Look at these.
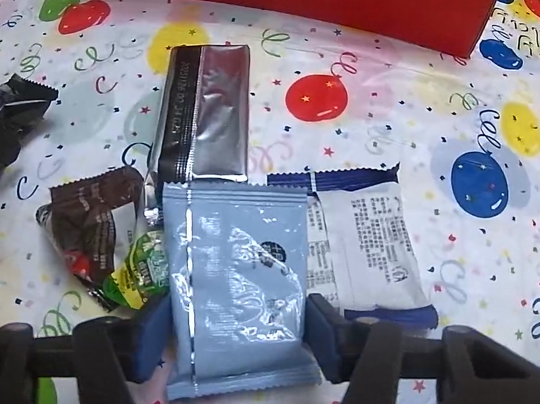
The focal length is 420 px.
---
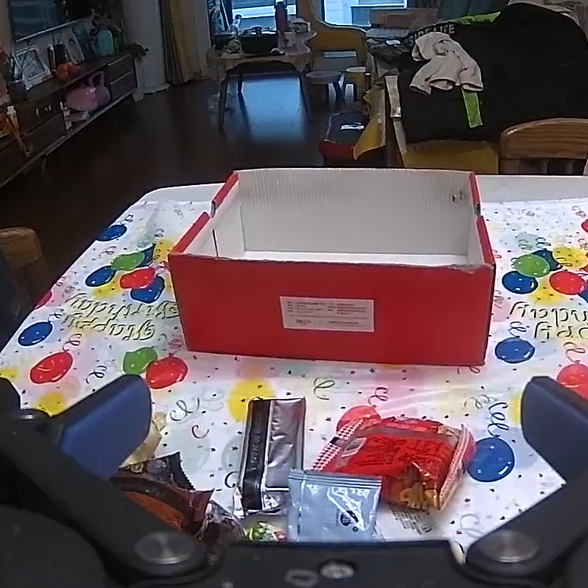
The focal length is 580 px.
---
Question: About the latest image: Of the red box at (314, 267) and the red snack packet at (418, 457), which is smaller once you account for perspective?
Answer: the red snack packet

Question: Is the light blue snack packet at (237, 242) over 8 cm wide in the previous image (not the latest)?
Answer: no

